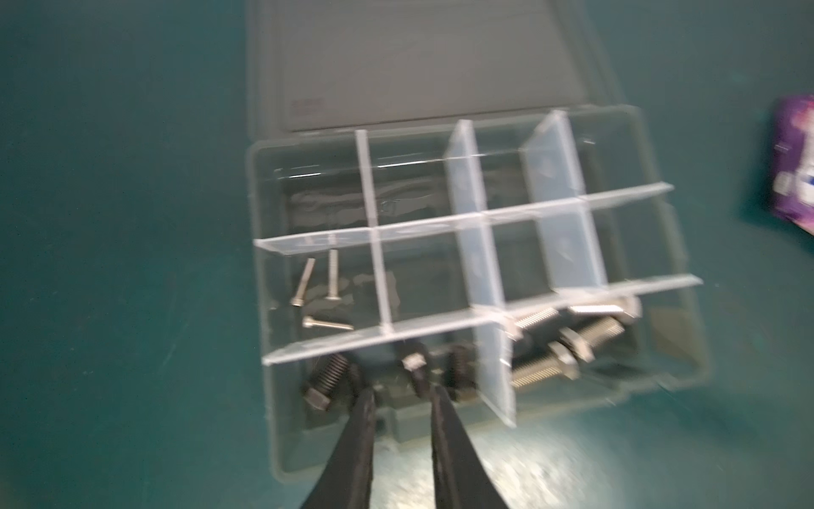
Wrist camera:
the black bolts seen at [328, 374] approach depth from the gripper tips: 3.2 in
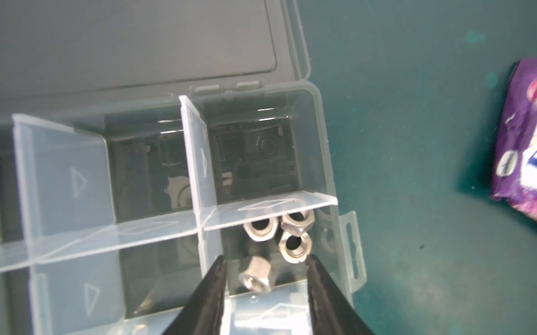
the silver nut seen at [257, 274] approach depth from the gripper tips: 1.0 in
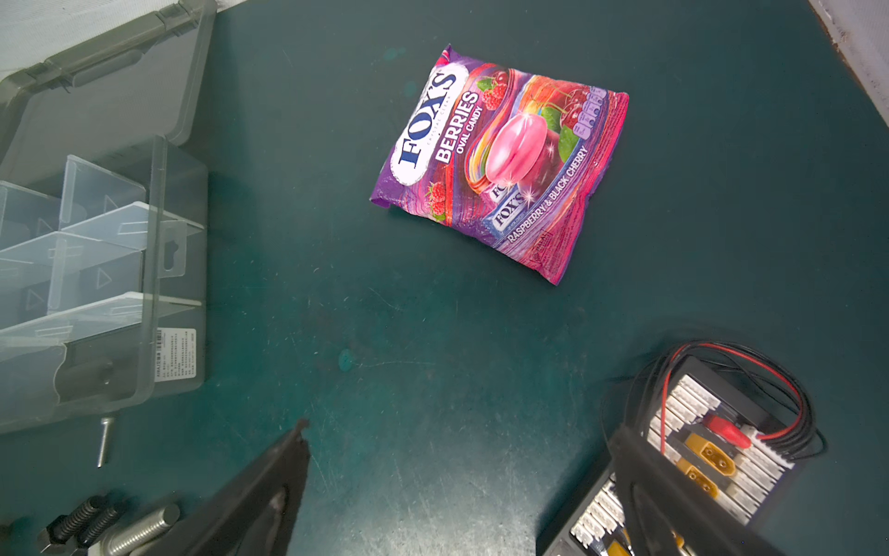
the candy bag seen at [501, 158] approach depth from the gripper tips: 6.2 in
